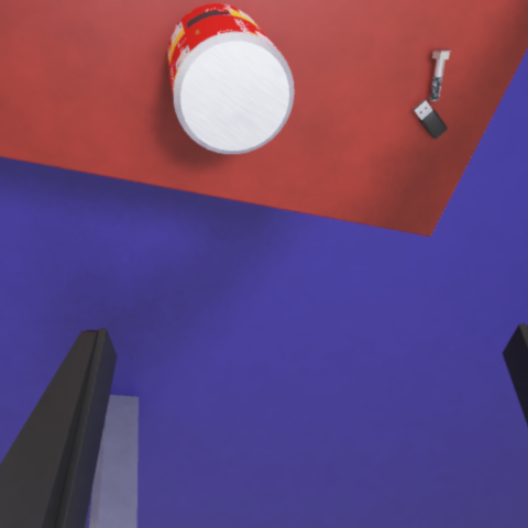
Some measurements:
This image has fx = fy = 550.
1. Is the plug at (430, 119) leftwards compared to the claw? True or false?
false
2. How far do the arm's fingertips sit from the can at (228, 80)? No need to be exact.
10 inches
3. Advance the TCP 18 inches along its approach direction: would it remain short of the plug at (430, 119)? True or false?
false
4. Is the bolt at (438, 72) further left than the gripper is? True or false?
false
5. How far is pixel (290, 87) from the end of the gripper fingers? No need to be exact.
10 inches
6. what is distance of the bolt at (438, 72) to the camera
No need to be exact.
18 inches
